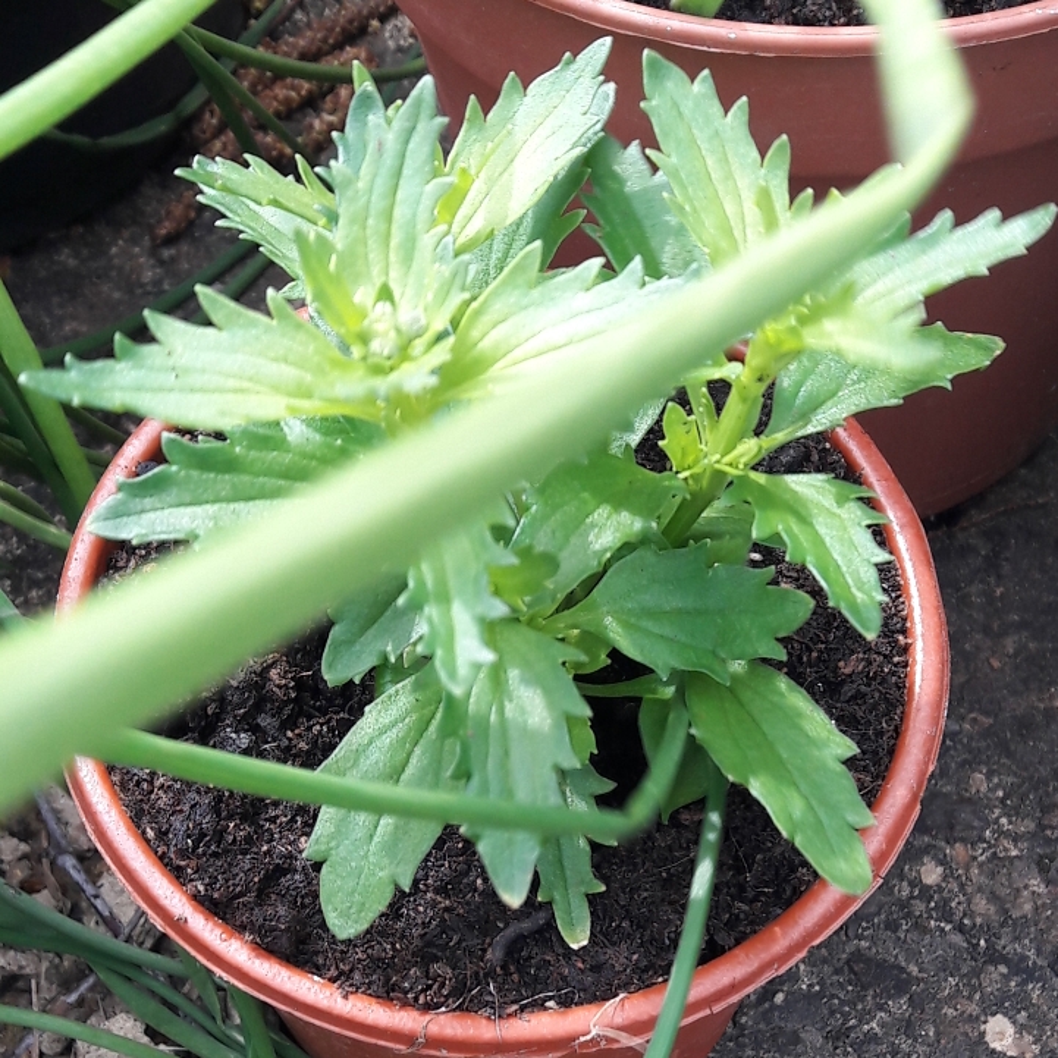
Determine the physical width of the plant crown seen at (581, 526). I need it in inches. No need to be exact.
6

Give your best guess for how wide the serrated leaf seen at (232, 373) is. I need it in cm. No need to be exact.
2

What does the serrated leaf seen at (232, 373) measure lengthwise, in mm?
59

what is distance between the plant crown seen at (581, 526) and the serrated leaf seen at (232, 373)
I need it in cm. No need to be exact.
7

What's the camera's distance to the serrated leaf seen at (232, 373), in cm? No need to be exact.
25

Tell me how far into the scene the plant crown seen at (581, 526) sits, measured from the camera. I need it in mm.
286

